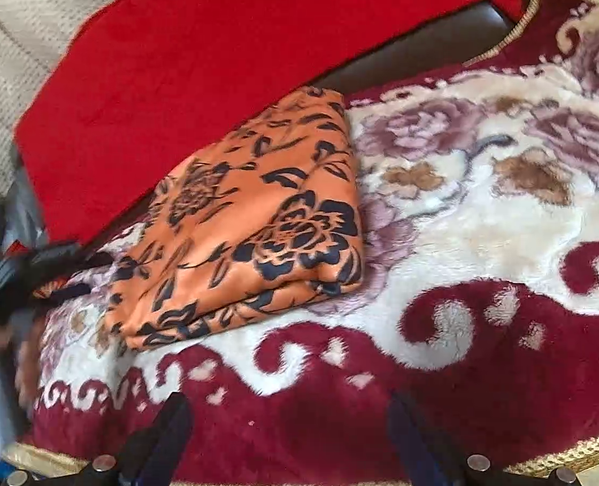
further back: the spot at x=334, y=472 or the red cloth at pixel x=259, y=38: the red cloth at pixel x=259, y=38
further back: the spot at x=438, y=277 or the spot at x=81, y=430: the spot at x=81, y=430
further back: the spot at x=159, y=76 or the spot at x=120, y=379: the spot at x=159, y=76
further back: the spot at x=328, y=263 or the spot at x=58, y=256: the spot at x=58, y=256
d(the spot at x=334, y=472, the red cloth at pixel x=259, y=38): 60.5 cm
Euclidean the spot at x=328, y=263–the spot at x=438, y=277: 6.8 cm
